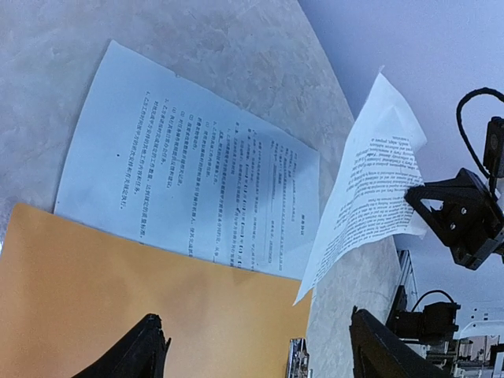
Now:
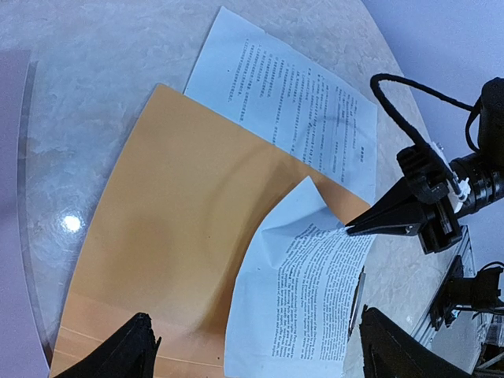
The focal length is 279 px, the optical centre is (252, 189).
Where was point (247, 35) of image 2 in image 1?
[148, 84]
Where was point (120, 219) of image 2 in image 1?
out of view
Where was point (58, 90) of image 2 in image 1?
out of view
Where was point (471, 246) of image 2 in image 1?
[412, 269]
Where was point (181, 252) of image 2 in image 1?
out of view
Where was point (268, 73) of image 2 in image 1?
[178, 145]
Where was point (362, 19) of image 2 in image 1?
[303, 35]
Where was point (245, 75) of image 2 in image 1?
[144, 156]
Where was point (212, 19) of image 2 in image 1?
[95, 64]
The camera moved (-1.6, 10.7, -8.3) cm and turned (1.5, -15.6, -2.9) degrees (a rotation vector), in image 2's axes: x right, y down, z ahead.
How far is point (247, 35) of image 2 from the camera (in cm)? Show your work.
Match in image 1: (148, 84)
Lens distortion: too large to triangulate
Depth ≈ 30.9 cm
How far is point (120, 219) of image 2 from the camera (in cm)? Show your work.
Match in image 1: out of view, so can't triangulate
Depth ≈ 20.9 cm
